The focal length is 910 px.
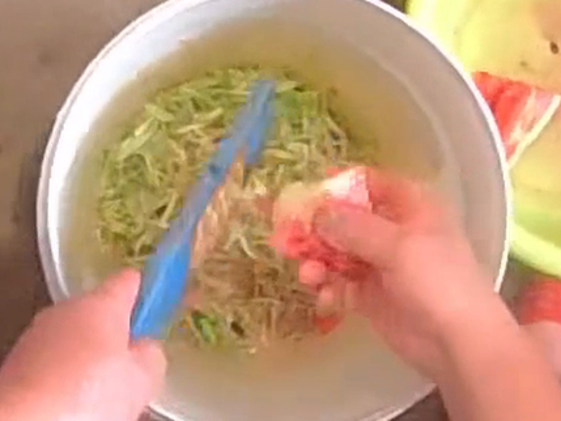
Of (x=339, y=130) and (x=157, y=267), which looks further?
(x=339, y=130)

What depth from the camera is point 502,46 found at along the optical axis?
0.785 metres

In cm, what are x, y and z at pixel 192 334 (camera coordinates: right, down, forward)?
(-6.8, 9.5, 70.3)

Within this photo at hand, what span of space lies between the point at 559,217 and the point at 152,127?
0.368m

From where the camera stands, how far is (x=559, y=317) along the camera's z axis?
0.747 meters

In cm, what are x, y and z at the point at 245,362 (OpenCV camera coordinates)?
(-2.7, 11.8, 70.3)

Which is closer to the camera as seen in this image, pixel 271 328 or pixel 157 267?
pixel 157 267

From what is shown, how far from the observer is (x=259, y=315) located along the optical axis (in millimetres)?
730

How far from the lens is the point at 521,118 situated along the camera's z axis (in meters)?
0.741

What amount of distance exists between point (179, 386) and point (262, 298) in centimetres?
10.5

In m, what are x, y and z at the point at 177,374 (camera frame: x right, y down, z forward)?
(-0.076, 0.121, 0.672)

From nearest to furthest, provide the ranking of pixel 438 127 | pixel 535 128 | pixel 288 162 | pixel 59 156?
pixel 59 156
pixel 438 127
pixel 288 162
pixel 535 128

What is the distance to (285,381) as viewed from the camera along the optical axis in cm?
69.2

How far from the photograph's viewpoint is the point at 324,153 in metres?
0.712

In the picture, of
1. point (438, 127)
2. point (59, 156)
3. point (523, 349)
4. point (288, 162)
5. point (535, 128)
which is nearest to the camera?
point (523, 349)

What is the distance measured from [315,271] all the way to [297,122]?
0.220 metres

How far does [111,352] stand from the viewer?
39.1 centimetres

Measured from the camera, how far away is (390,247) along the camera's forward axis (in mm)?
462

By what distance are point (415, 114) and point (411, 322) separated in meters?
0.189

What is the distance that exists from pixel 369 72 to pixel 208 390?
255mm

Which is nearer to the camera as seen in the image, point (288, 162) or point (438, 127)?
point (438, 127)

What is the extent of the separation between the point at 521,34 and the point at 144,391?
52.2 cm

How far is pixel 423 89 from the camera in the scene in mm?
564
